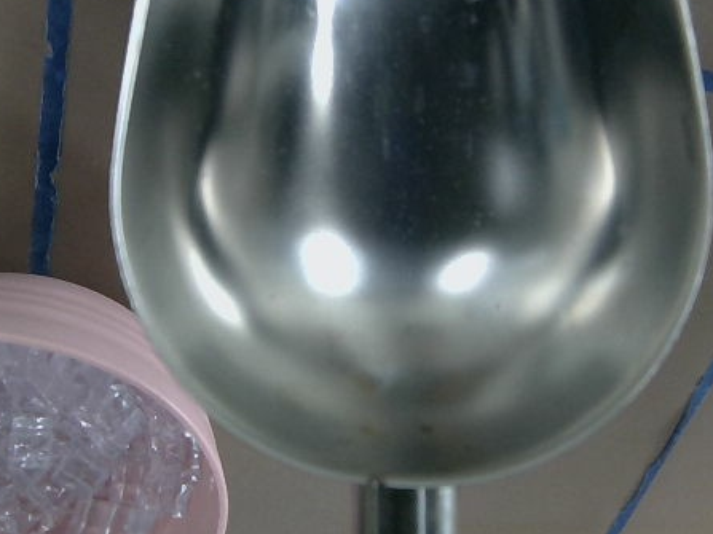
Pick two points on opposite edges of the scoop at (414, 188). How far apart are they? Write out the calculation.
Actual size ≈ 12.7 cm
Endpoints: (112, 188), (710, 188)
Apparent size = 710 - 112 = 598 px
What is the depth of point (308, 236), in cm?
13.7
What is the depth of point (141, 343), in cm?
30.3
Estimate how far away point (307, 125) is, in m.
0.144
